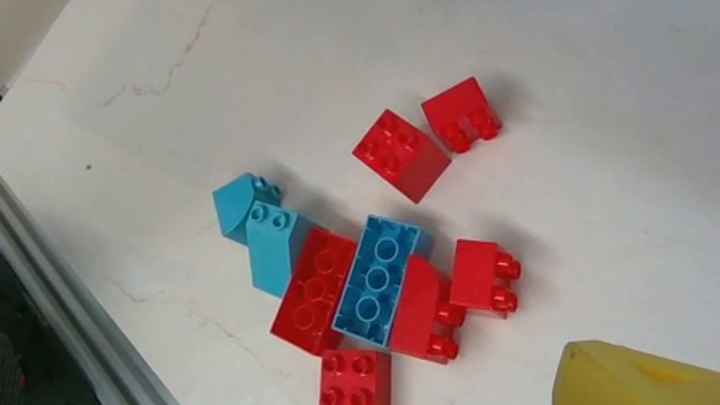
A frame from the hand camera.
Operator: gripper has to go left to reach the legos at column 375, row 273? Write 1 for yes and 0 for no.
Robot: 0
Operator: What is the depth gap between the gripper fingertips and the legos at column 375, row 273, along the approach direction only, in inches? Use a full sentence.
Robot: Only counting the approach direction, the legos at column 375, row 273 is forward of the fingertip plane by 7.8 in.
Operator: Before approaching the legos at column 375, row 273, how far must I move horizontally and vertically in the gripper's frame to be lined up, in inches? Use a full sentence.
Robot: In the tool frame, pointing the fingers straight at the legos at column 375, row 273 calls for a shift of 2.0 in to the right and 5.5 in down.
